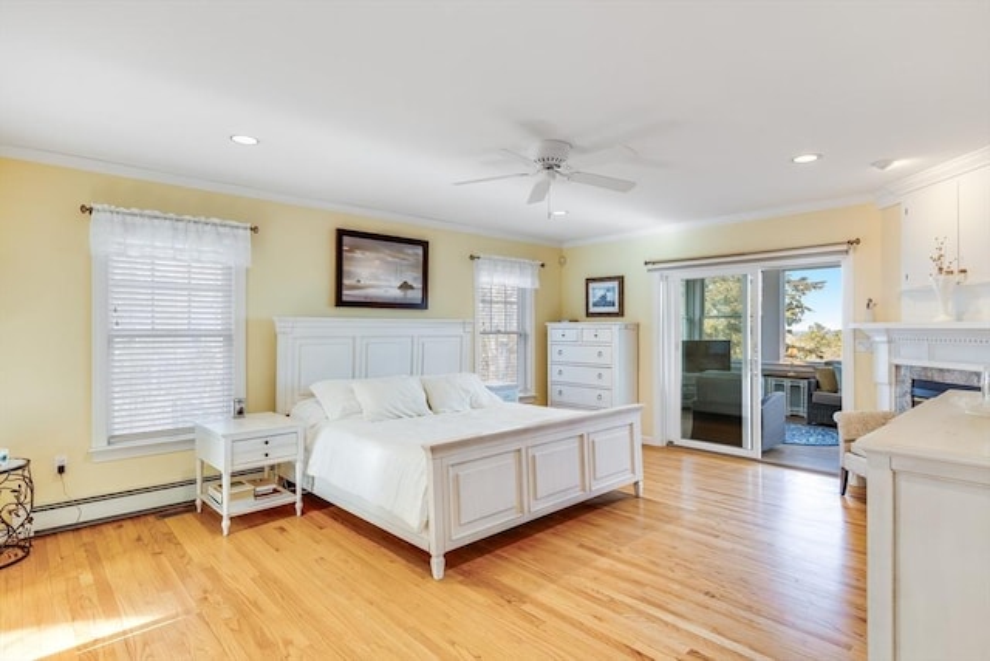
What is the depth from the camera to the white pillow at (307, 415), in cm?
407.4
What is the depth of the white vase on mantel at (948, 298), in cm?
367.6
